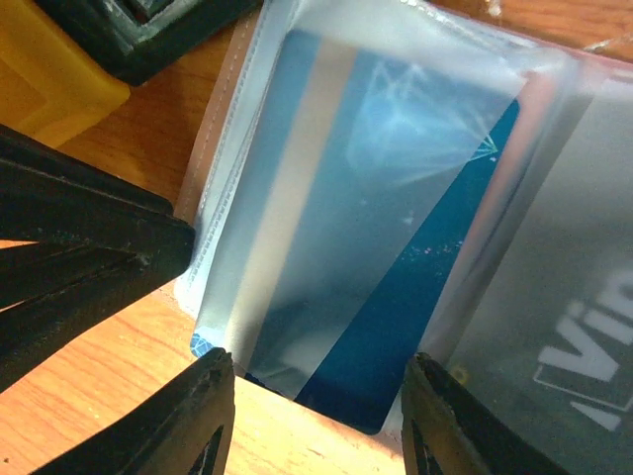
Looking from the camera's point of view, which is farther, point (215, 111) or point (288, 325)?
point (215, 111)

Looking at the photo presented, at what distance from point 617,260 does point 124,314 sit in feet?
0.46

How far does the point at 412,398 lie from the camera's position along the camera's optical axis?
0.08m

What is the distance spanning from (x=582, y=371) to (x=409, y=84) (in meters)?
0.07

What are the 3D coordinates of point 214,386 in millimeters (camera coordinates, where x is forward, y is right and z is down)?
(78, -21, 30)

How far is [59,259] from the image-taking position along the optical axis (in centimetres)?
10.0

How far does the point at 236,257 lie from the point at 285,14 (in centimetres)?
6.1

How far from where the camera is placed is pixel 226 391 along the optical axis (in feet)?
0.29

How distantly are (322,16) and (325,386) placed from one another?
0.09m

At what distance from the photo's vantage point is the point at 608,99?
0.252 feet

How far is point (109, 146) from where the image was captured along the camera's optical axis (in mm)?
134

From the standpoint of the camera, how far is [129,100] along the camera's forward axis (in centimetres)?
12.9

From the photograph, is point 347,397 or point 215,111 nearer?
point 347,397

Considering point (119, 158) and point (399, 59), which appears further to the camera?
point (119, 158)

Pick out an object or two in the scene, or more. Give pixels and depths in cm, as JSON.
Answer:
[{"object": "blue card", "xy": [396, 328], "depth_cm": 9.0}]

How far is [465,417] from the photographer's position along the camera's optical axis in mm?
61

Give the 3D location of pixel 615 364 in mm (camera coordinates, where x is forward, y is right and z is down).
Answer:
(77, 60, 26)

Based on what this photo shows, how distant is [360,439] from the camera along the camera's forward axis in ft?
0.34
